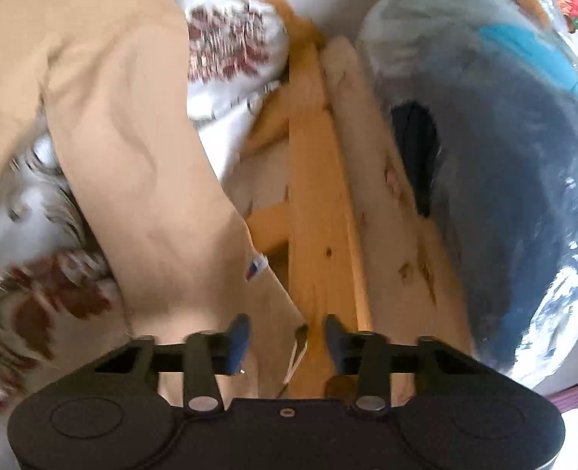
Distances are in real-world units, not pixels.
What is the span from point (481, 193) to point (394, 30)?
209 mm

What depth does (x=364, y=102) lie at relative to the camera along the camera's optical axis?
0.276 meters

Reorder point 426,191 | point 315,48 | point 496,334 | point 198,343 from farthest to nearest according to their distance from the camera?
1. point 315,48
2. point 426,191
3. point 496,334
4. point 198,343

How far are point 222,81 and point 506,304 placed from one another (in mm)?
388

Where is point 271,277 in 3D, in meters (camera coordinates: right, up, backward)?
(-0.011, -0.027, -0.184)

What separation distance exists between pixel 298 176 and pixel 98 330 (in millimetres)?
198

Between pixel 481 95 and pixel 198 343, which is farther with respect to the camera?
pixel 481 95

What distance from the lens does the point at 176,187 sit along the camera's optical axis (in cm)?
23.9

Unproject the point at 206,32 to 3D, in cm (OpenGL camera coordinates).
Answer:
(-10.7, 26.8, -29.5)

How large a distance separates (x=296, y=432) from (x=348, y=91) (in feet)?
1.129

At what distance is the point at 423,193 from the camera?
0.188 meters

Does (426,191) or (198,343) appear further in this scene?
(426,191)

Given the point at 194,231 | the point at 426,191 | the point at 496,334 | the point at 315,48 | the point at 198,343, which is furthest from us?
the point at 315,48

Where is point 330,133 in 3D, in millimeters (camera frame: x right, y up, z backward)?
(38, 96, -256)

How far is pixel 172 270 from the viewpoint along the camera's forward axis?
19.7cm

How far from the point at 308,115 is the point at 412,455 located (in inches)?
12.16

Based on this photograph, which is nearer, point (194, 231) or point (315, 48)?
point (194, 231)

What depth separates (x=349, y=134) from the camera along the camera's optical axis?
0.258 metres

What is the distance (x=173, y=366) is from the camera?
0.080m

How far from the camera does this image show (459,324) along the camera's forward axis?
0.145 metres

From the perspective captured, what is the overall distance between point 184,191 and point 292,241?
0.112m

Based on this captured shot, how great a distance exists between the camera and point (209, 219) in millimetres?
255

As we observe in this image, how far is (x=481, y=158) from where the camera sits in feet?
0.475
